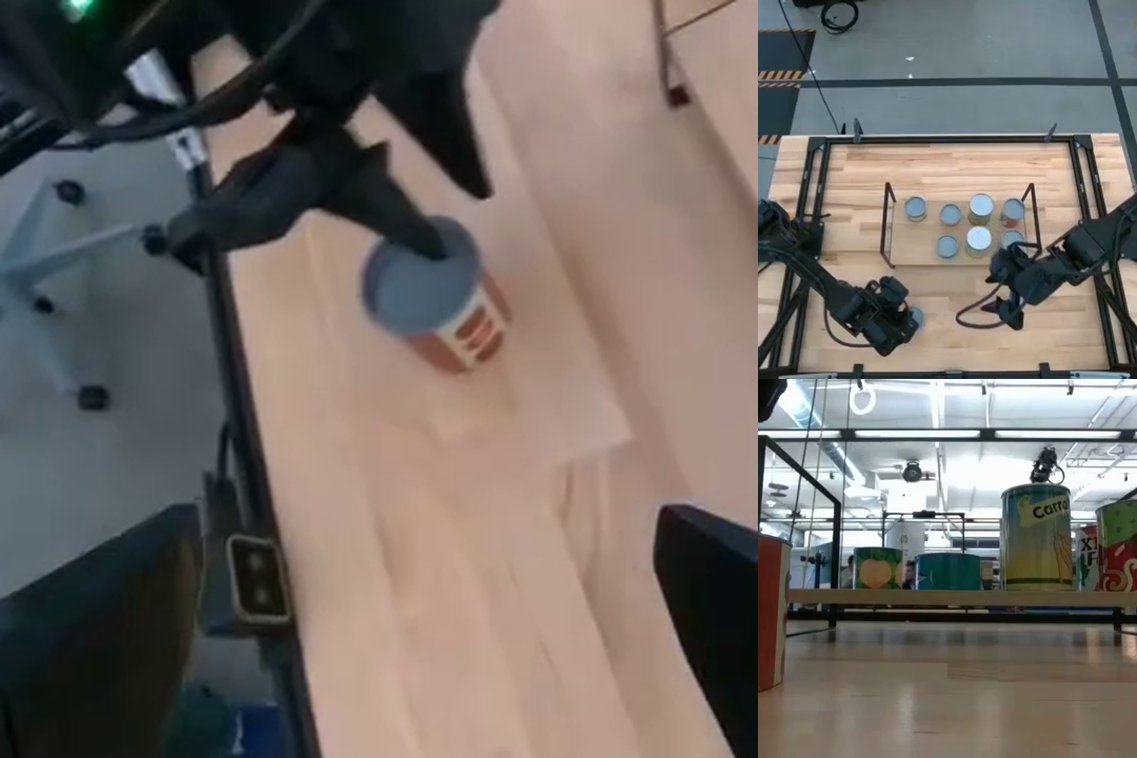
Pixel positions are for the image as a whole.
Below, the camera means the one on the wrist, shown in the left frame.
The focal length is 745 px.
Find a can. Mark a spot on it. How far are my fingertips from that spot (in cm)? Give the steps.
Where the fingertips would meet: at (440, 531), depth: about 10.9 cm
Can: at (435, 306), depth: about 35.4 cm
Ahead = object depth - fingertip depth = 35.4 - 10.9 = 24.5 cm
Right of the fingertips: about 2.1 cm
Down from the fingertips: about -6.5 cm
Straight-line distance = sqrt(ahead^2 + right^2 + down^2) = sqrt(24.5^2 + 2.1^2 + (-6.5)^2) = 25.4 cm
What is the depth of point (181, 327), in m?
1.628
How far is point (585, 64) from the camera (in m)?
0.426
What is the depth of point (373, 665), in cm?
36.9
